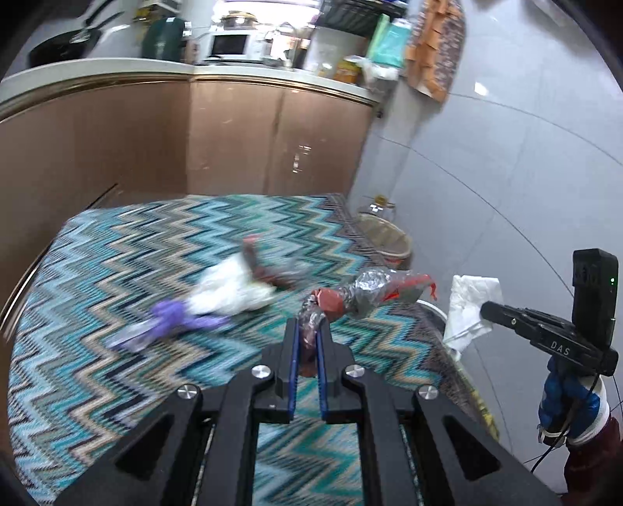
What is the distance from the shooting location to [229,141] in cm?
102.2

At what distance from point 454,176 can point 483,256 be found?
0.296m

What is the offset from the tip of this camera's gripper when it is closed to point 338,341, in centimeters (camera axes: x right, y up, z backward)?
(3.3, -5.3, -12.2)

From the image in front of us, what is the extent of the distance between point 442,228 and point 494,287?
61.0 cm

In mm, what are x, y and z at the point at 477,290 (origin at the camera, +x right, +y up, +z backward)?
(159, -26, -182)

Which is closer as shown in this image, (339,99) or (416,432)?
(416,432)

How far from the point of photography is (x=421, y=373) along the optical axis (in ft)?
0.765

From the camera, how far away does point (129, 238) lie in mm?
290

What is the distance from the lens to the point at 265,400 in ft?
0.211

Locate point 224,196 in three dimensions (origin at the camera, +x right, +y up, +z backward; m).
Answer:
(-0.161, 0.125, -0.426)

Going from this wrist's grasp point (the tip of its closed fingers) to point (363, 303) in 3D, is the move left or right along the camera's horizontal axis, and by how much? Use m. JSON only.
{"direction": "right", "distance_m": 0.030}

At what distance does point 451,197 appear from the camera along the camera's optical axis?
66.4 centimetres

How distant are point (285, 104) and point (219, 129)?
34.1cm

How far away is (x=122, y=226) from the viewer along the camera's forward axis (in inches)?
11.94

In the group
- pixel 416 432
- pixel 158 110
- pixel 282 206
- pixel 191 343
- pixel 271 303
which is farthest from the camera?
pixel 158 110

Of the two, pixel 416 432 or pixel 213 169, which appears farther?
pixel 213 169

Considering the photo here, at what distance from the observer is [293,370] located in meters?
0.076

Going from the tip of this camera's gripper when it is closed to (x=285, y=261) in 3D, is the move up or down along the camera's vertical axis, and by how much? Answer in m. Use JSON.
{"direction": "up", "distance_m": 0.036}

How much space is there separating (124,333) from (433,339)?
36.7cm

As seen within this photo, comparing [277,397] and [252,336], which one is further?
[252,336]

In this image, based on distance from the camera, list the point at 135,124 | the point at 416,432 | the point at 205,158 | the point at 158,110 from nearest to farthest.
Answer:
the point at 416,432
the point at 135,124
the point at 158,110
the point at 205,158

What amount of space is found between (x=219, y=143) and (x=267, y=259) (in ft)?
3.227

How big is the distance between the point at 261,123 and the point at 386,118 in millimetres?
575

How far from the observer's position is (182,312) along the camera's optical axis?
205mm

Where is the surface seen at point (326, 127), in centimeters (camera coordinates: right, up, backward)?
(8.7, 64.9, -101.9)

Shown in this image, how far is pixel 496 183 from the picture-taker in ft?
1.545

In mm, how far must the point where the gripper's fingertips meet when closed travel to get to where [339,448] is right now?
132
